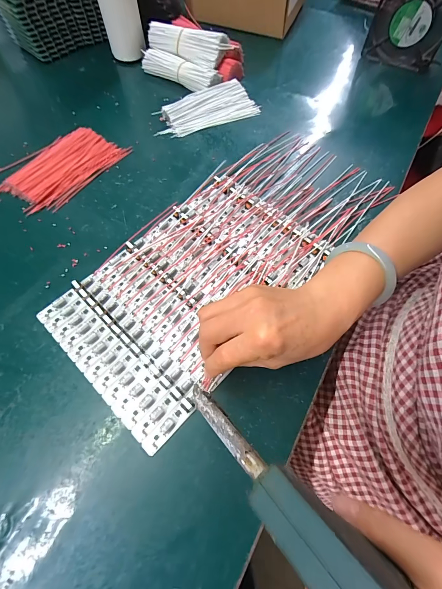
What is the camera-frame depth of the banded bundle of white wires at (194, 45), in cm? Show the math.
Edges: (148, 34), (231, 48)
True size parallel to the image plane ≈ 14.3 cm
Size in the image = sqrt((231 - 148)^2 + (48 - 34)^2) = 84 px
Focal length ≈ 280 px
Distance from the camera = focal length * true size / size in the image = 280 * 14.3 / 84 = 47.7 cm
